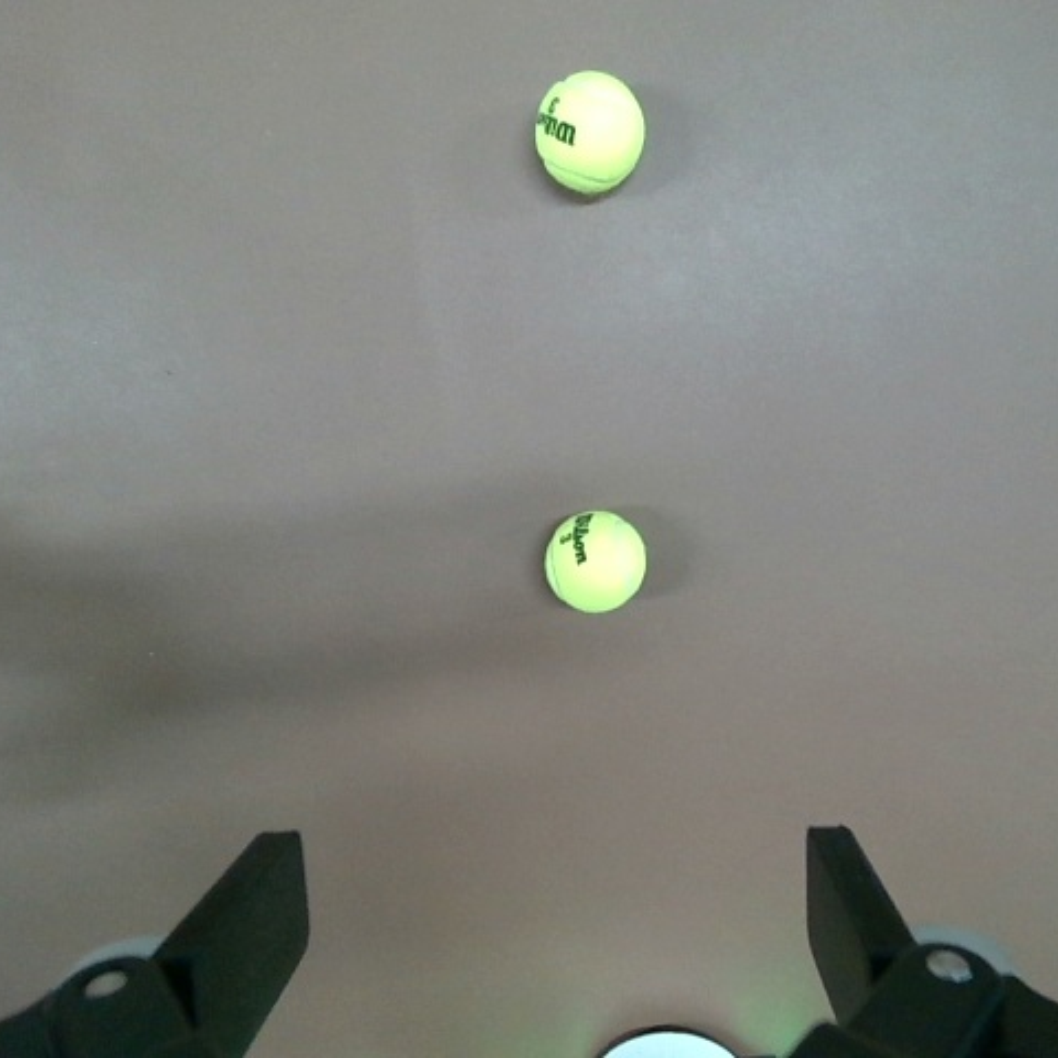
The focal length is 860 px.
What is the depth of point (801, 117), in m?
0.558
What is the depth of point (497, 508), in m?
0.614
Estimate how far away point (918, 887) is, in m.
0.677
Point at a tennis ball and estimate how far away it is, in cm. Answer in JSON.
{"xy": [591, 131], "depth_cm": 50.5}
